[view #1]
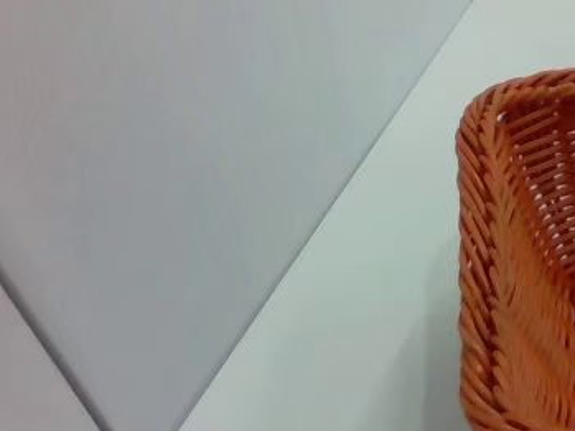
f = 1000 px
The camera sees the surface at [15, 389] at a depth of 37 centimetres.
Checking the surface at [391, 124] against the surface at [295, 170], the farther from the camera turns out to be the surface at [391, 124].
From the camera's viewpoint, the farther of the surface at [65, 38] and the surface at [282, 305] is the surface at [282, 305].
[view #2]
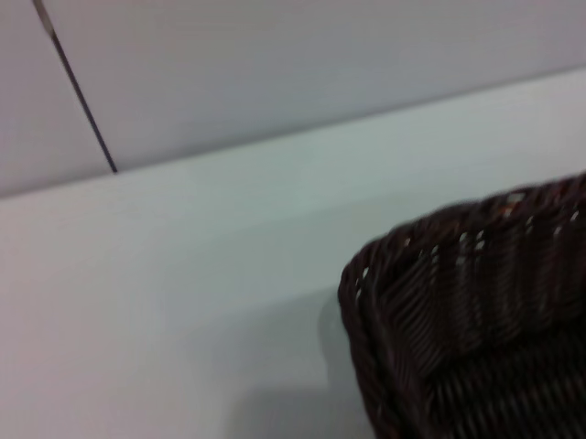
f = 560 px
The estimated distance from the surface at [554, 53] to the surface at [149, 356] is 42 centimetres.
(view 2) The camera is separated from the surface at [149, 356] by 35 centimetres.
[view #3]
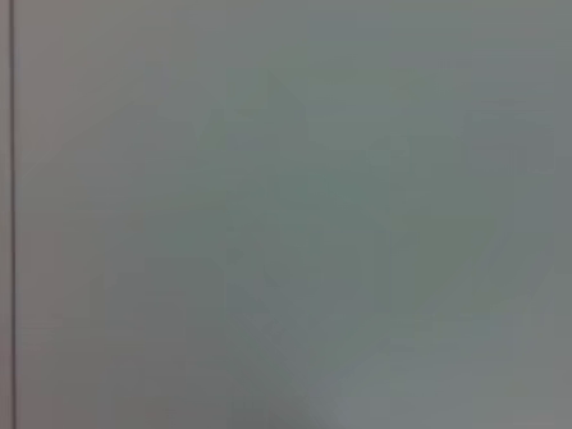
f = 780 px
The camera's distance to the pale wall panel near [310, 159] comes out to 48 centimetres.
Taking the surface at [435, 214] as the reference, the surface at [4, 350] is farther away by 11 centimetres.
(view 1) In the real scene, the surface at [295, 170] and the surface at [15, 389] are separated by 19 centimetres, point to point.
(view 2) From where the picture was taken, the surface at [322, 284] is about 37 centimetres away.
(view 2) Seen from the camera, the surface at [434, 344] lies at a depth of 33 centimetres.
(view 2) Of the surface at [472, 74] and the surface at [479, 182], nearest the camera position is the surface at [479, 182].
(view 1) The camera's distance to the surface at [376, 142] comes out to 59 centimetres.
